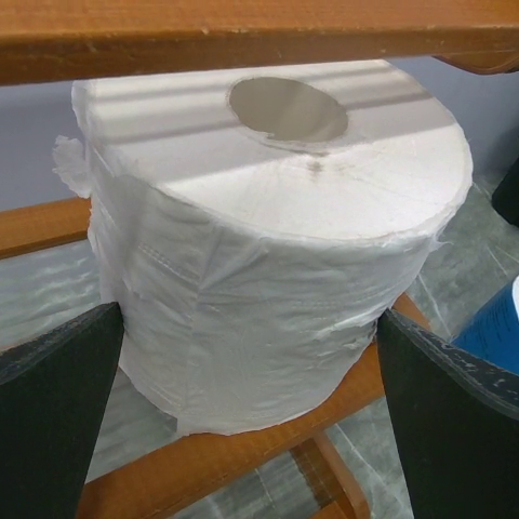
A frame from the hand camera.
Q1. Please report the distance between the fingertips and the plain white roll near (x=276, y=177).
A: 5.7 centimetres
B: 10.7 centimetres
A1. A

